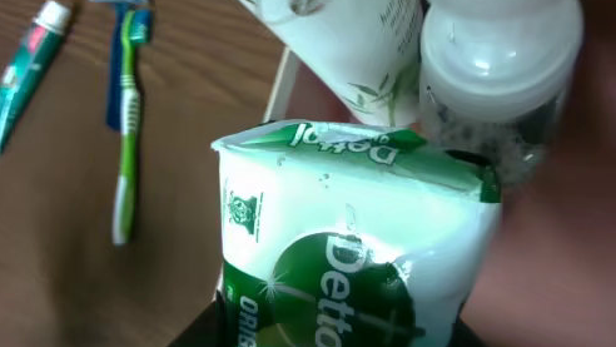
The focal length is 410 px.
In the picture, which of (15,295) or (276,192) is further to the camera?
(15,295)

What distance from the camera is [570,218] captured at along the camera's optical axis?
0.198 meters

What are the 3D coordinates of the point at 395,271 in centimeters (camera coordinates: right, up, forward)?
(1.4, -1.5, 6.2)

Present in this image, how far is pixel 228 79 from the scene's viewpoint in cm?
29.8

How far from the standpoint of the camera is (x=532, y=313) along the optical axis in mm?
196

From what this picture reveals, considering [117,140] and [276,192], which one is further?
[117,140]

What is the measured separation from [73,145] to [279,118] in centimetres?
18.8

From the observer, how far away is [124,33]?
13.02 inches

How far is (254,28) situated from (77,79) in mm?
171

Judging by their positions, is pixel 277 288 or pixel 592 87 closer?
pixel 277 288

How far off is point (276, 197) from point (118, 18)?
0.335 m

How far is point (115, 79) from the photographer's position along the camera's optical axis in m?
0.327

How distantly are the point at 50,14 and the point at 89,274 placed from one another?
0.722 ft

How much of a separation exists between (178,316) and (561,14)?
0.269 meters

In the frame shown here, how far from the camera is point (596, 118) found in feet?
0.664

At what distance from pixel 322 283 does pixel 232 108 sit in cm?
24.0

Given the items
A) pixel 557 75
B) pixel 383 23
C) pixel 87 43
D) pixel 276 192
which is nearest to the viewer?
pixel 276 192

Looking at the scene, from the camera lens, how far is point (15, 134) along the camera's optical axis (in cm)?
37.4

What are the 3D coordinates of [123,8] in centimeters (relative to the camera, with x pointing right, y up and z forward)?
(-14.7, 13.2, 33.7)

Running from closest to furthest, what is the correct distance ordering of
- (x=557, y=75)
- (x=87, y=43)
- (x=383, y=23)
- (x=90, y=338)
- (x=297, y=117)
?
(x=557, y=75), (x=383, y=23), (x=297, y=117), (x=90, y=338), (x=87, y=43)

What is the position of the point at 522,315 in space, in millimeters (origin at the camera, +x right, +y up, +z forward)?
(109, -72, 197)

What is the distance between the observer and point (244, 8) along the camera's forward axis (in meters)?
0.305

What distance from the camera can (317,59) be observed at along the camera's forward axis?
13.4 cm
